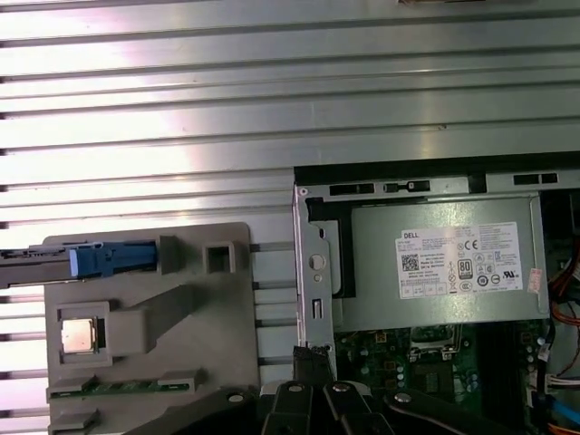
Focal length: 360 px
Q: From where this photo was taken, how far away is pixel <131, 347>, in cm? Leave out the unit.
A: 23.0
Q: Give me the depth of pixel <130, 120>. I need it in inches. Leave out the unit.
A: 15.1
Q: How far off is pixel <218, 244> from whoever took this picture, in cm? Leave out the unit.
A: 33.4
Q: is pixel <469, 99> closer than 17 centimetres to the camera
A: no
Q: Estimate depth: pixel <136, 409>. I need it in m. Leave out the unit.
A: 0.362
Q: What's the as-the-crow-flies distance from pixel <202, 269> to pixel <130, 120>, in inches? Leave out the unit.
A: 7.0
